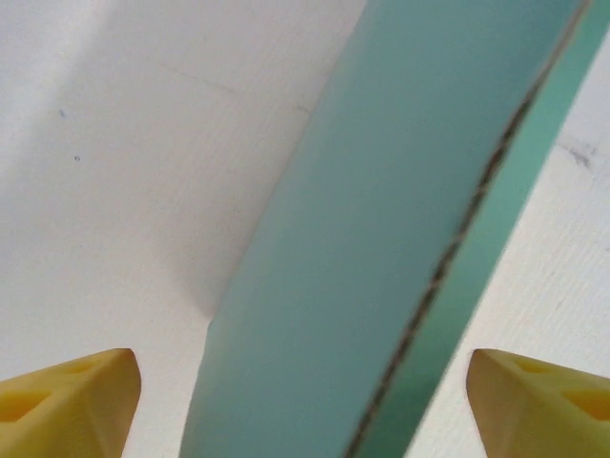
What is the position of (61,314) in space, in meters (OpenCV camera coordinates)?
(-0.106, 0.038, 0.164)

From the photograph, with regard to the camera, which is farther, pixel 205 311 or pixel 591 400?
pixel 205 311

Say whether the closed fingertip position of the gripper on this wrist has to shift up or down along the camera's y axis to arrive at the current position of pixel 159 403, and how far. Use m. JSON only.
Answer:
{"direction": "down", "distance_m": 0.047}

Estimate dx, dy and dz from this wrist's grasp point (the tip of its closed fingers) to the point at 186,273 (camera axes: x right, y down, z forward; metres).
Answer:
(-0.054, -0.014, 0.077)

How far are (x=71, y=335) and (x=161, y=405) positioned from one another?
0.171ft

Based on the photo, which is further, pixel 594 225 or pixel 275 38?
pixel 594 225

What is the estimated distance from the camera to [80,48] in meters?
0.15

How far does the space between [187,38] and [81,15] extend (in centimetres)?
4.3

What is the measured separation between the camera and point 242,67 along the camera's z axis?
0.16m

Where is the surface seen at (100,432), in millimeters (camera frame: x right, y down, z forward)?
(-42, 43, 78)

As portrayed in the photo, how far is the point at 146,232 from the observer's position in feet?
0.54

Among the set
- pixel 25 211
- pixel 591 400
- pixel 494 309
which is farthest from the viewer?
pixel 494 309

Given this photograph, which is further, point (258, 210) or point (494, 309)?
point (494, 309)

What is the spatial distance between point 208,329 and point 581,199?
199mm

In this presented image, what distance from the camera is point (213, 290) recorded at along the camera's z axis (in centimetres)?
17.2

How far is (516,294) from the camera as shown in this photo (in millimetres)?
192

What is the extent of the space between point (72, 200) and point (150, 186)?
3.3 cm

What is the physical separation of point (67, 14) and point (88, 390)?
154mm

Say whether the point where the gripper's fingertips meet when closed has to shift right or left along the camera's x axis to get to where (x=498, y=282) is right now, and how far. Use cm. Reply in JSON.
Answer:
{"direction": "right", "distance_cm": 9.9}

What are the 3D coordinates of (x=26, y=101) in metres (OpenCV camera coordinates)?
(-0.114, -0.053, 0.154)

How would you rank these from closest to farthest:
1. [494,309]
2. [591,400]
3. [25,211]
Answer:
[591,400] → [25,211] → [494,309]

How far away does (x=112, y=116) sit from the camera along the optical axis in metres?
0.16

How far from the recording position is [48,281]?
0.16 metres

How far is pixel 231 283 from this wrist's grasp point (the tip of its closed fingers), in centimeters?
8.6

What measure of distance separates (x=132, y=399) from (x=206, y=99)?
0.400 ft

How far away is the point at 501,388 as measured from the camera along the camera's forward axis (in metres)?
0.08

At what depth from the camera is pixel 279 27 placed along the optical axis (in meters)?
0.16
